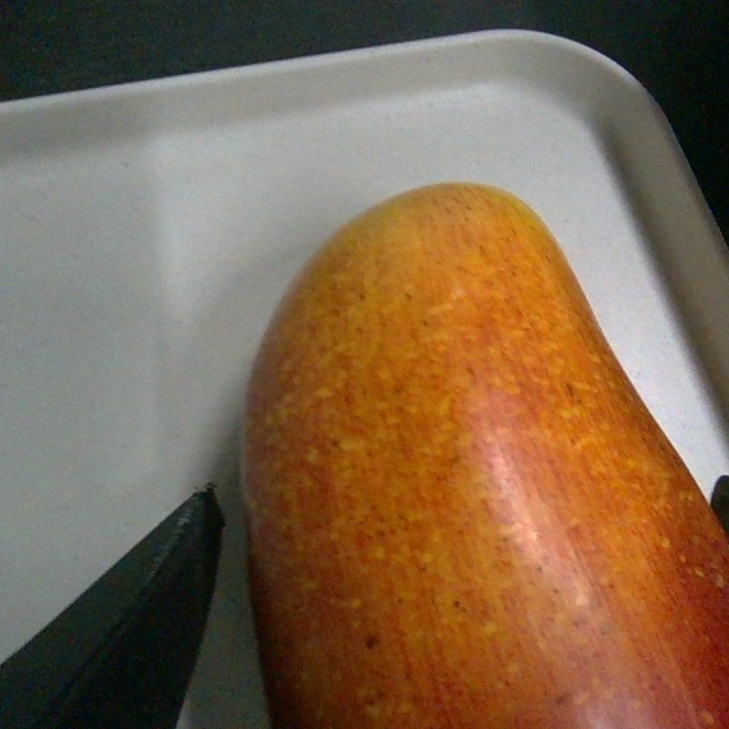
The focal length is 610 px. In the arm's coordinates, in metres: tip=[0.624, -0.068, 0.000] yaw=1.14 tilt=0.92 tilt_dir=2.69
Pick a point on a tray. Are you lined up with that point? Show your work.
Tray: pixel (58, 304)
Spot straight below the gripper: (460, 515)
Error right in the image ≈ -0.079 m
Error up in the image ≈ 0.045 m
Image right, in the arm's axes = (cos(yaw), sin(yaw)) = (cos(1.14), sin(1.14)) = (0.418, 0.909)
Image up, in the arm's axes = (-sin(yaw), cos(yaw)) = (-0.909, 0.418)
Move = error right × image right + error up × image up = -0.079 × (0.418, 0.909) + 0.045 × (-0.909, 0.418) = (-0.074, -0.053) m
Goal = tip + move = (0.624, -0.068) + (-0.074, -0.053) = (0.550, -0.121) m
Distance to move = √((-0.074)² + (-0.053)²) = 0.091 m
Lined up (within 0.02 m)? 0.091 ≥ 0.02, so no
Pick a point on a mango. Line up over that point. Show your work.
Mango: pixel (500, 501)
Spot straight below the gripper: (460, 515)
Error right in the image ≈ 0.000 m
Error up in the image ≈ -0.005 m (as if seen from straight overhead; perspective puts the point's pixel above the landing spot)
Image right, in the arm's axes = (cos(yaw), sin(yaw)) = (cos(1.14), sin(1.14)) = (0.418, 0.909)
Image up, in the arm's axes = (-sin(yaw), cos(yaw)) = (-0.909, 0.418)
Move = error right × image right + error up × image up = 0.000 × (0.418, 0.909) + (-0.005) × (-0.909, 0.418) = (0.005, -0.002) m
Goal = tip + move = (0.624, -0.068) + (0.005, -0.002) = (0.629, -0.070) m
Distance to move = √(0.005² + (-0.002)²) = 0.005 m
Lined up already (within 0.02 m)? 0.005 < 0.02, so yes
